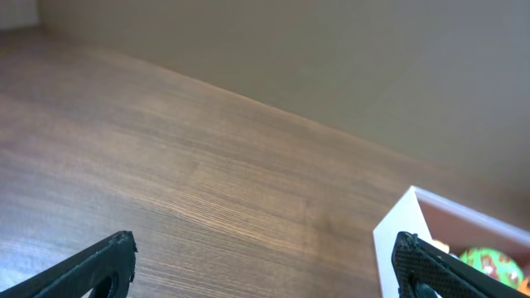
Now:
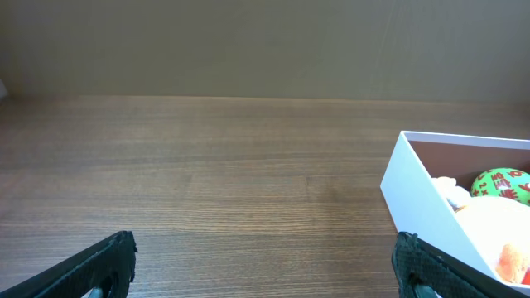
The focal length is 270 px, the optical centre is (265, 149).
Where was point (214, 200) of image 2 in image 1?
[215, 194]
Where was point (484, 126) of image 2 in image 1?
[478, 204]
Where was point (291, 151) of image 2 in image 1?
[297, 171]
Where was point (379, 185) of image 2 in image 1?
[372, 230]
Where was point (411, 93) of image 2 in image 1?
[419, 151]
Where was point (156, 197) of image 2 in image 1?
[160, 174]
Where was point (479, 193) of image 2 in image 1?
hidden
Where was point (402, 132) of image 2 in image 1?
[411, 187]
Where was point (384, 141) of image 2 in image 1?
[384, 188]
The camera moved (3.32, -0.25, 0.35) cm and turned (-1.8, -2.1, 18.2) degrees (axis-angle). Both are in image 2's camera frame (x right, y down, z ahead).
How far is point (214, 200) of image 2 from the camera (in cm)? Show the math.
Same point in image 1: (215, 194)
Lens distortion: small
With the camera's turn undone = (215, 194) rotated by (1.8, 2.1, -18.2) degrees = (240, 197)
Parallax in x = 240 − 214 = 26 px
Pixels from centre = 240 − 265 = -25 px
Depth = (focal length × move right − pixels from centre × move ahead) / parallax = (270 × 3.32 − (-25) × 0.35) / 26 = (896.4 − (-8.75)) / 26 = 905.15 / 26 = 34.8 cm
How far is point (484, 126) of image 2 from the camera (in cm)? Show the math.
Same point in image 1: (478, 204)
Lens distortion: small
With the camera's turn undone = (478, 204) rotated by (1.8, 2.1, -18.2) degrees = (499, 124)
Parallax in x = 499 − 484 = 15 px
Pixels from centre = 499 − 265 = 234 px
Depth = (focal length × move right − pixels from centre × move ahead) / parallax = (270 × 3.32 − 234 × 0.35) / 15 = (896.4 − 81.9) / 15 = 814.5 / 15 = 54.3 cm
